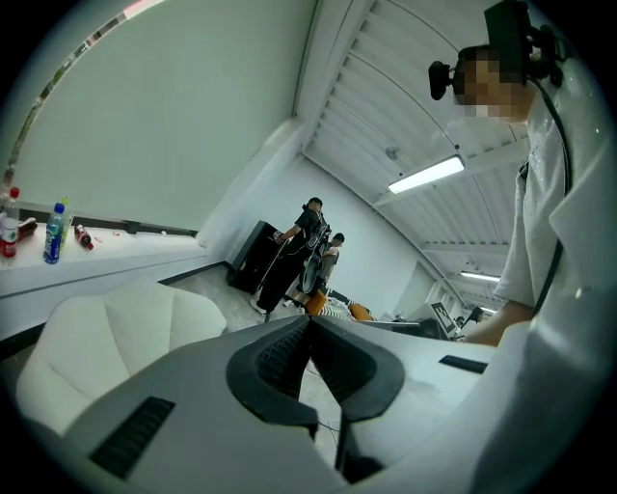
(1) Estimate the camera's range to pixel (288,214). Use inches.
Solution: Roughly 122.5 inches
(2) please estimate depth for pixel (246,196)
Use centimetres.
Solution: Roughly 198.4 centimetres
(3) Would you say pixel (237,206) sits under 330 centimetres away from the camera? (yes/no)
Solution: Yes
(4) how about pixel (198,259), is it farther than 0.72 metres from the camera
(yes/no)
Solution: Yes
